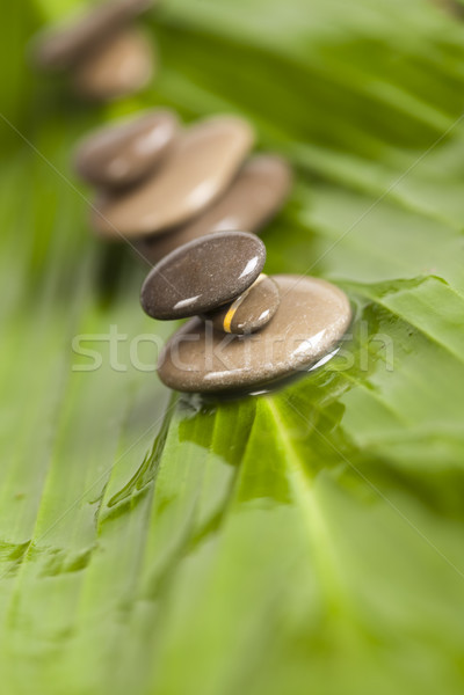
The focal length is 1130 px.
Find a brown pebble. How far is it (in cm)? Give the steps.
Position in the image: (265, 348)
Edge pixels: (162, 380), (348, 306)
Apparent size = √((348 - 162)² + (380 - 306)²) = 200 px
Real size ≈ 4.8 cm
Depth = focal length · real size / apparent size = 1130 · 4.8 / 200 = 27.1 cm
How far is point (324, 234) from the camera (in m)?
0.332
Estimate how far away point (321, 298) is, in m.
0.278
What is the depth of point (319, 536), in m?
0.229
